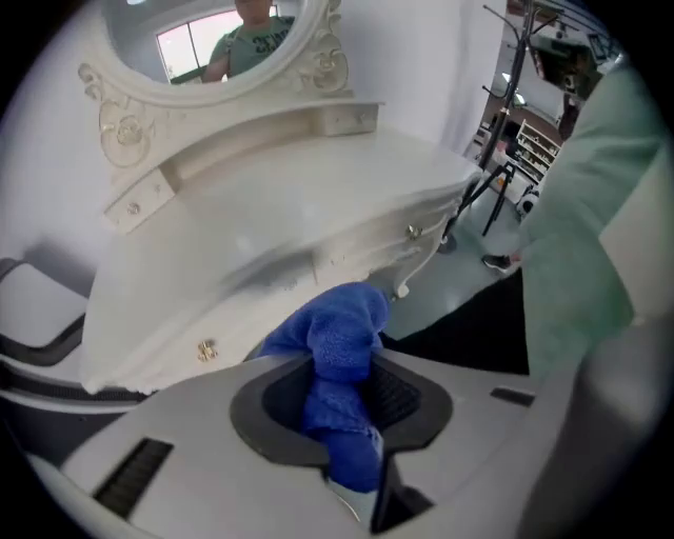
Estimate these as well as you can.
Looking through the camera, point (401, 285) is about 816 mm away.
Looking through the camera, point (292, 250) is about 180 mm away.
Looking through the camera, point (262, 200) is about 209 mm away.
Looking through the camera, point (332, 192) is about 213 mm away.
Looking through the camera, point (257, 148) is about 319 mm away.
